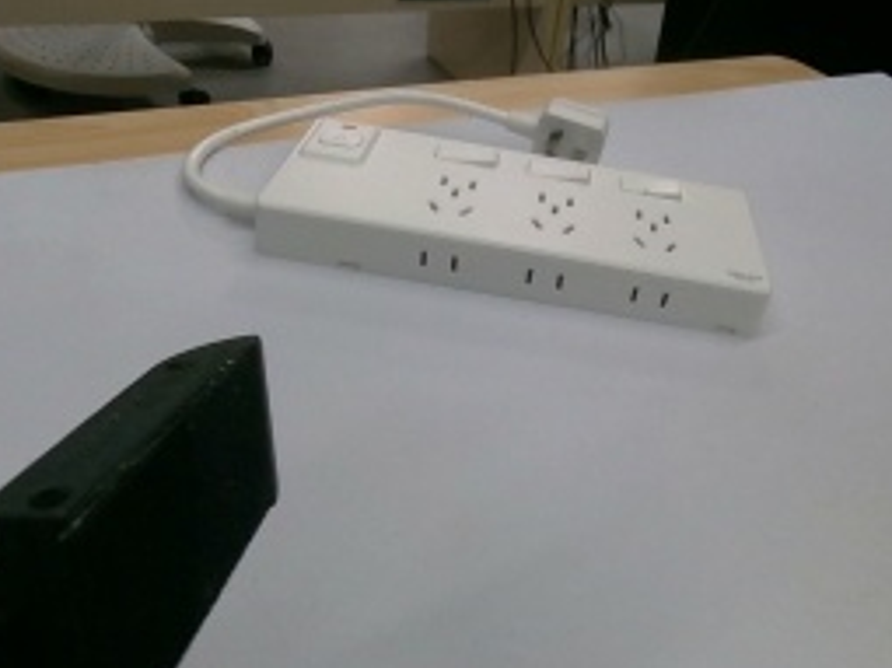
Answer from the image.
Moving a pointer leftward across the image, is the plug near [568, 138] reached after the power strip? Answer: no
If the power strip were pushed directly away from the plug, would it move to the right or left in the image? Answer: left
